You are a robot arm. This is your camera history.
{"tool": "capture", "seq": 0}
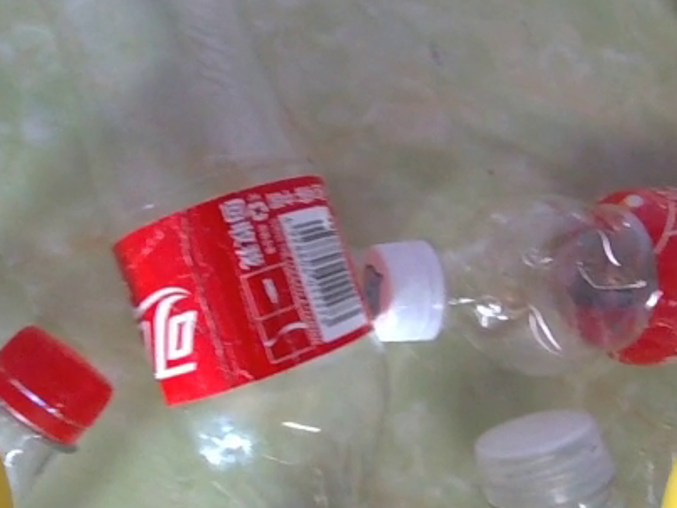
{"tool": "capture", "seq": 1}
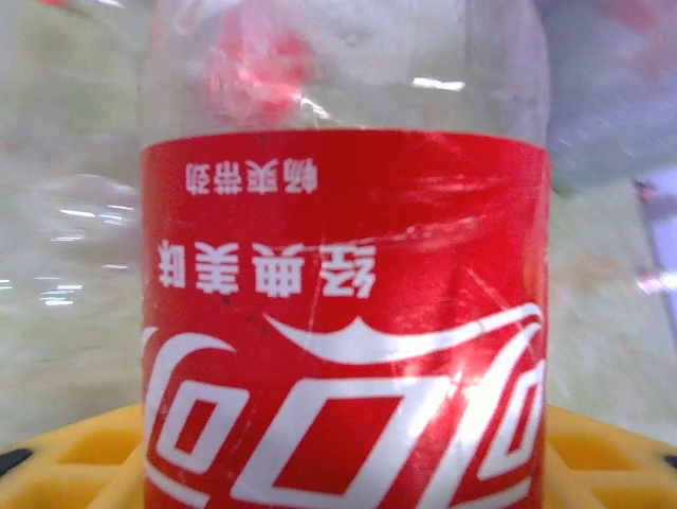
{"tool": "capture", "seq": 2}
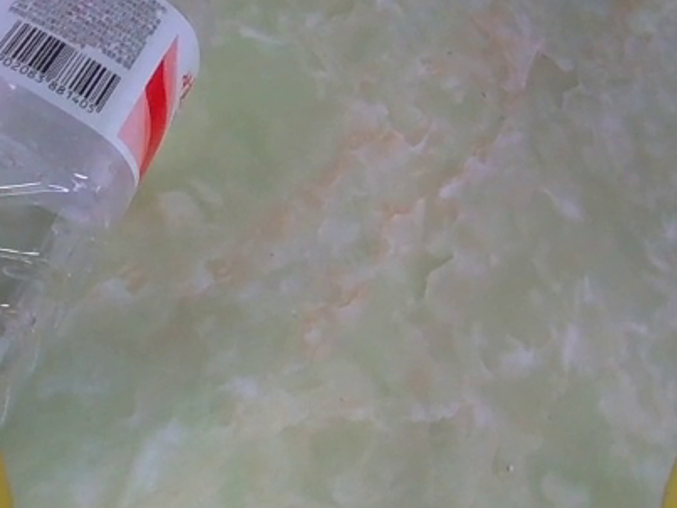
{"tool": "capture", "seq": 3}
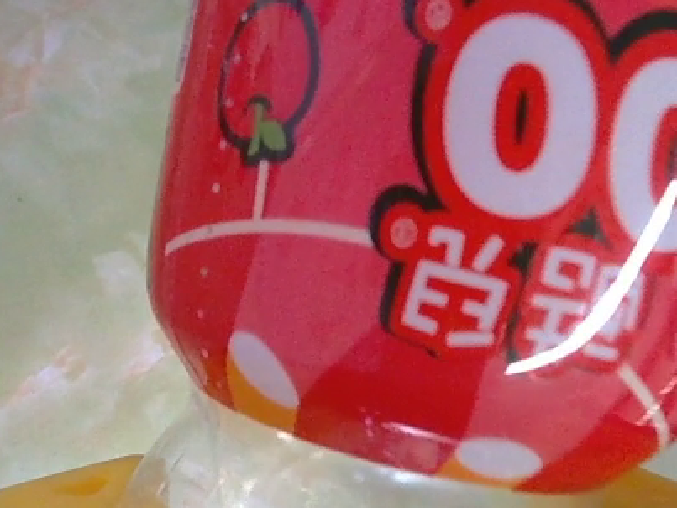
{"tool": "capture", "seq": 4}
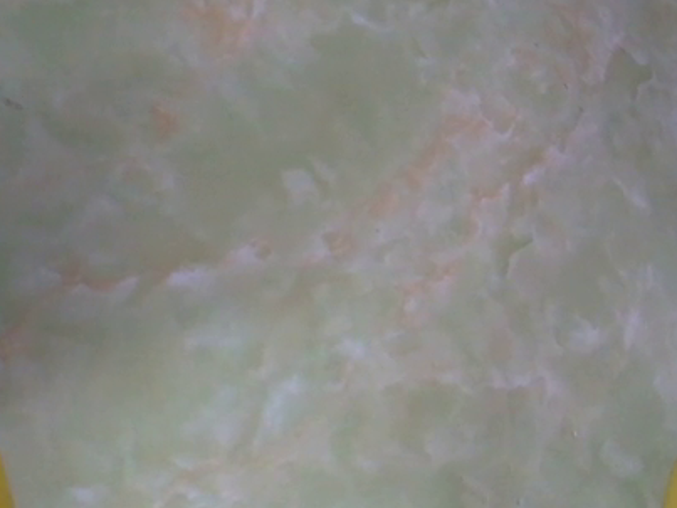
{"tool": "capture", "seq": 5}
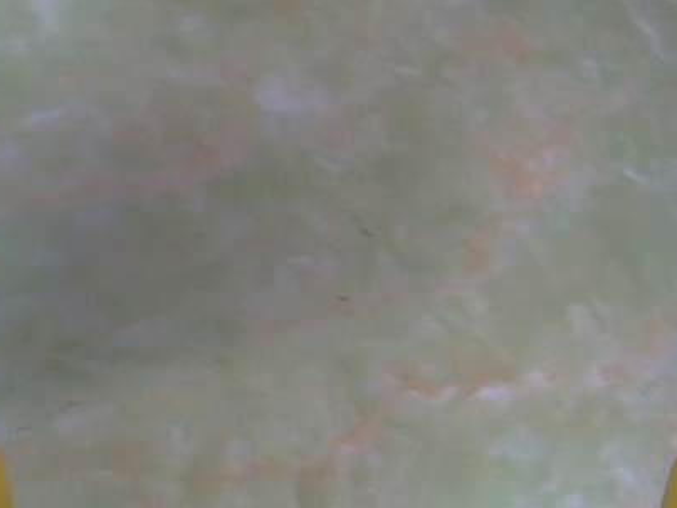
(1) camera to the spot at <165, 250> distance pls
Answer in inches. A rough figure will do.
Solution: 9
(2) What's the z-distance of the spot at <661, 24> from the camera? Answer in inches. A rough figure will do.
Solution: 15
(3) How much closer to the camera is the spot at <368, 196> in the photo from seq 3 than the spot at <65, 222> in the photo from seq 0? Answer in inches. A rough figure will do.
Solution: 6
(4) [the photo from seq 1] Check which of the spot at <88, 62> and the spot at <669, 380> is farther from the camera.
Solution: spot at <669, 380>
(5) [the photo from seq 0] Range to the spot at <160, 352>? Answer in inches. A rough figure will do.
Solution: 7
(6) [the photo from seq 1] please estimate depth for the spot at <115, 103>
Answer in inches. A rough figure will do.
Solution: 9
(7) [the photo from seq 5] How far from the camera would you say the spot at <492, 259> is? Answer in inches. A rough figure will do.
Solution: 11
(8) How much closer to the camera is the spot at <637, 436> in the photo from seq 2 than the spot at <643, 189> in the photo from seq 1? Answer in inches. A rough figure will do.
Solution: 15
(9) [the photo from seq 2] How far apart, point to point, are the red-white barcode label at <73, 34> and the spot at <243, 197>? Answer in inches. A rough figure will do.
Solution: 4
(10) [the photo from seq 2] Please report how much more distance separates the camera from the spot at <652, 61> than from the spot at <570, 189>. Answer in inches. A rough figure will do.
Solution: 3
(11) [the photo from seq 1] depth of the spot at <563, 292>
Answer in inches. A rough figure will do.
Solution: 17
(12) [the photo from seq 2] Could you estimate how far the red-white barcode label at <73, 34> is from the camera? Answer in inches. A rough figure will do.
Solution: 7
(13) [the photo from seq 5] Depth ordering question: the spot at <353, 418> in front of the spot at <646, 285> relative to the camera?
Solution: Yes
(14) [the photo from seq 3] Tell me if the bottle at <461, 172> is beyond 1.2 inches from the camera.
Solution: Yes
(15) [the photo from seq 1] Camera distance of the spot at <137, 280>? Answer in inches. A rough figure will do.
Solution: 8
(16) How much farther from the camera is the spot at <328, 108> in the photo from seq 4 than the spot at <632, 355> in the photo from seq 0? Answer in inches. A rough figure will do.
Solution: 2
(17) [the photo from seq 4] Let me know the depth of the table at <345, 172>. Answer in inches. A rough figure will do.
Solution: 11
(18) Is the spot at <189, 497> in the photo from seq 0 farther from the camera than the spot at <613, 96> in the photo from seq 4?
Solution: No
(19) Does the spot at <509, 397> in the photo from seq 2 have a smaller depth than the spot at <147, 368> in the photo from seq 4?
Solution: No
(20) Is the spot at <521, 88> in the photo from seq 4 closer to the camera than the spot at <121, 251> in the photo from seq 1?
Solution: No
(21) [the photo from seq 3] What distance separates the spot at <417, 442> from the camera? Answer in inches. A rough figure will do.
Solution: 2
